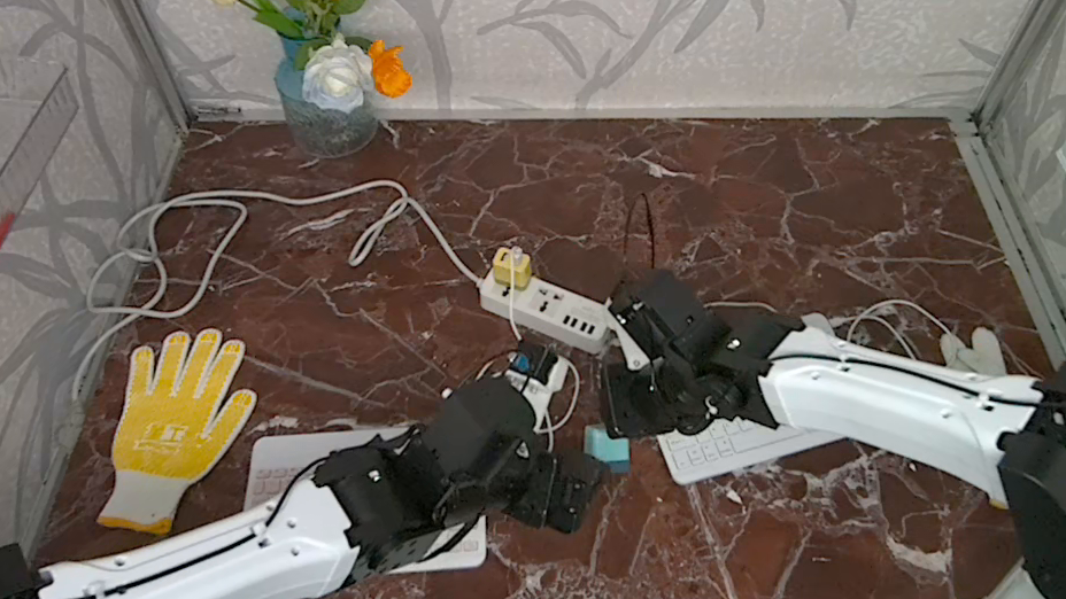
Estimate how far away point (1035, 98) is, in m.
1.170
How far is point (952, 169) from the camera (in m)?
1.175
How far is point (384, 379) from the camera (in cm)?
97.0
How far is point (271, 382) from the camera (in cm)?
97.1
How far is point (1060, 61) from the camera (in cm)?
111.1
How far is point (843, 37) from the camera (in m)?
1.182
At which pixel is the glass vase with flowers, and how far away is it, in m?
(330, 83), 0.901 m
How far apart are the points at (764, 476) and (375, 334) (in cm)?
46.8
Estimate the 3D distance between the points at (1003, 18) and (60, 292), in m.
1.255
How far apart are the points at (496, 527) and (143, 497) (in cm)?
37.2
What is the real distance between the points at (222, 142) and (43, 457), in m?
0.463
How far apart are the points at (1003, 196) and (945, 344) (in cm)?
31.2
